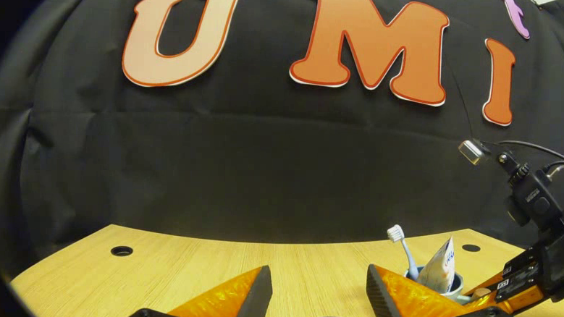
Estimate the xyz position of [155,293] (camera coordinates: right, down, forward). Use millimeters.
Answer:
(-235, 253, 293)

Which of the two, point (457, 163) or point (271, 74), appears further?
point (457, 163)

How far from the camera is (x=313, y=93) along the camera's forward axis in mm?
449

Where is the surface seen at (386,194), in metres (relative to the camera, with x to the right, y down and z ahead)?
(0.258, 0.100, 0.524)

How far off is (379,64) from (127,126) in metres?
0.58

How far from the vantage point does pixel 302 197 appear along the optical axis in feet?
1.69

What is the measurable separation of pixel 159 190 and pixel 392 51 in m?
0.64

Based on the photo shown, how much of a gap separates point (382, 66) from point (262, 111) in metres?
0.28

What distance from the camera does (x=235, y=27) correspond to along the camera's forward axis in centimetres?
40.1

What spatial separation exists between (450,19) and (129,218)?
1.07m

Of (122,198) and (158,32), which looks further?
(122,198)

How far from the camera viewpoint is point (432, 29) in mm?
400

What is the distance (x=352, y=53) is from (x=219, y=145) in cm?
35.1

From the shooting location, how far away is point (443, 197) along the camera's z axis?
0.54 metres

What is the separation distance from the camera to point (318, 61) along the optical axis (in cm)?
42.8

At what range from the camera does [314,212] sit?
529 millimetres

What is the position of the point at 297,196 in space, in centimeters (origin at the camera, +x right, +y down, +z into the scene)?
(3.5, 9.7, 51.4)

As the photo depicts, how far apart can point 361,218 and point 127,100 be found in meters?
0.65

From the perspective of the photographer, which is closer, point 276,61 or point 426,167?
point 276,61

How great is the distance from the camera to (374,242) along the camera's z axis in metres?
0.57

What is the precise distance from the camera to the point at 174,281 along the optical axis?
1.135ft
